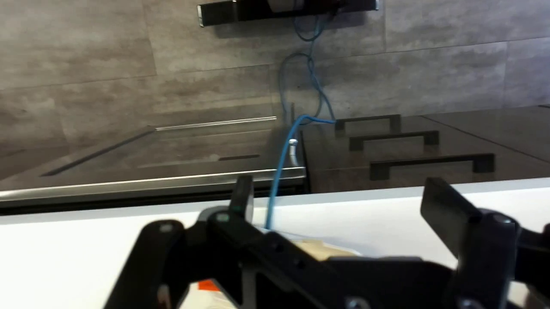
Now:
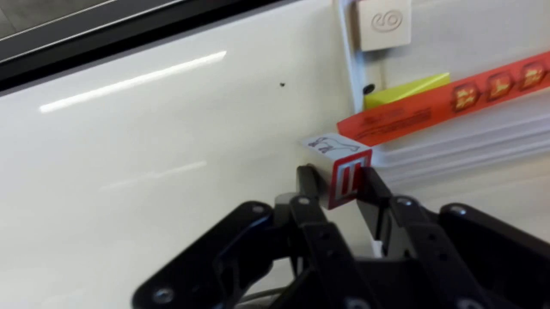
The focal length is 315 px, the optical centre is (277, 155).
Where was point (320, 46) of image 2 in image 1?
hidden
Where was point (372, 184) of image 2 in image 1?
on the gripper
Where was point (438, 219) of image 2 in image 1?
on the gripper
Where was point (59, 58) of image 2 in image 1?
[91, 200]
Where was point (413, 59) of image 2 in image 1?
hidden
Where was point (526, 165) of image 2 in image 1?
out of view
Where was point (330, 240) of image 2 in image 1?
on the gripper
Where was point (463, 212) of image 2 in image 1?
on the gripper
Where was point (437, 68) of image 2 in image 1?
hidden
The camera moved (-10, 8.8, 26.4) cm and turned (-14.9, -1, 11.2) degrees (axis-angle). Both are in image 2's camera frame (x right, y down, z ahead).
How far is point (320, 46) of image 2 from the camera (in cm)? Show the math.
In image 1: hidden, so can't triangulate
Depth by eye ≈ 24.6 cm
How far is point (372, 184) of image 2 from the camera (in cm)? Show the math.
In image 1: it moves with the camera, so can't triangulate
Depth by eye ≈ 14.5 cm
